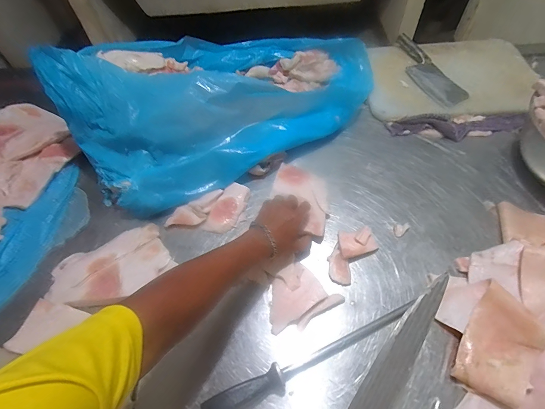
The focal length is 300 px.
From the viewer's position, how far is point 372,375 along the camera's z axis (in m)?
0.35

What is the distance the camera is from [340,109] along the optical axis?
706 millimetres

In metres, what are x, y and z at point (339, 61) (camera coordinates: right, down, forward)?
(0.190, -0.410, 0.849)

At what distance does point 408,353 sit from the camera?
34.9cm

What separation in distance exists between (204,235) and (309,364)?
306 mm

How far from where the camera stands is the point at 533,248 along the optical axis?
1.601 ft

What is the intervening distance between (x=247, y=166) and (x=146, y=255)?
0.27 metres

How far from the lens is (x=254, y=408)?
0.44 metres

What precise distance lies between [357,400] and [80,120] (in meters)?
0.70

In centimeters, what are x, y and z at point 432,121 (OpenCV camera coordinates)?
(39.1, -20.3, 72.8)

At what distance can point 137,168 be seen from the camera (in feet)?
1.98

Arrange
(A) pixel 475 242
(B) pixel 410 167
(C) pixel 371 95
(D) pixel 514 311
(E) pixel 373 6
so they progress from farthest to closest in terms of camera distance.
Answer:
(E) pixel 373 6
(C) pixel 371 95
(B) pixel 410 167
(A) pixel 475 242
(D) pixel 514 311

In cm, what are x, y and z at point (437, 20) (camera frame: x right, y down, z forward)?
(116.1, -129.2, 209.0)

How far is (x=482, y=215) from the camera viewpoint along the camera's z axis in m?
0.60

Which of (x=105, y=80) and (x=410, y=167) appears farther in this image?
(x=410, y=167)

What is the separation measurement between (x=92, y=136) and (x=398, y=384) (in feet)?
2.32

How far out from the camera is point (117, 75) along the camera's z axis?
61.6cm

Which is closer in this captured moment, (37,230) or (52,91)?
(52,91)

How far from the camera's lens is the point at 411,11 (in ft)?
5.98

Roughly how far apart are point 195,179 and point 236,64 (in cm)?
44.8

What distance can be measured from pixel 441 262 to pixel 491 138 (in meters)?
0.38

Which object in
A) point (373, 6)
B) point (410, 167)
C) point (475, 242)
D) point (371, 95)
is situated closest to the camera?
point (475, 242)

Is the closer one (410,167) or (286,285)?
(286,285)
